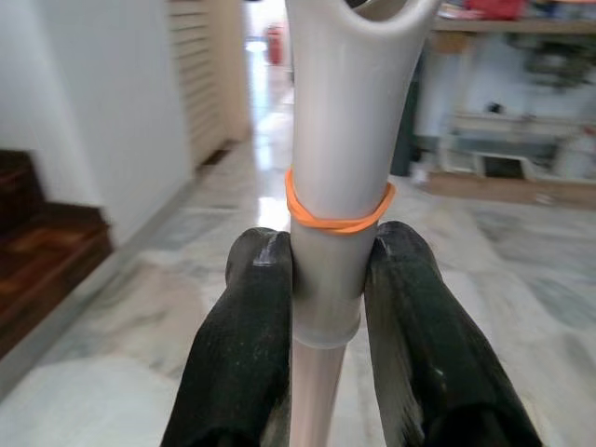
(1) what is distance between point column 317, row 193 and the handle at column 340, row 140
(in meters) Answer in JSON.
Solution: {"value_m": 0.012}
(2) what is distance between point column 139, row 381 and point column 501, row 315
(in meters) Answer in JSON.
Solution: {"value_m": 0.998}
(3) what is distance between point column 339, row 185 and point column 401, row 102
(in meters) Answer in JSON.
Solution: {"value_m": 0.019}
(4) what is distance between point column 111, row 340 and point column 378, row 202
(in meters) Answer in JSON.
Solution: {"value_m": 1.125}
(5) What is the distance between the camera and the handle at column 340, row 140, in meters? Answer in JSON.
Solution: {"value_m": 0.068}
(6) What's the depth to point column 339, row 185, in meters? Answer in JSON.
Solution: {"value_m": 0.072}
(7) Along the viewing direction, how far away is point column 139, row 381, in meters? Answer in JSON.
Solution: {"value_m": 0.920}
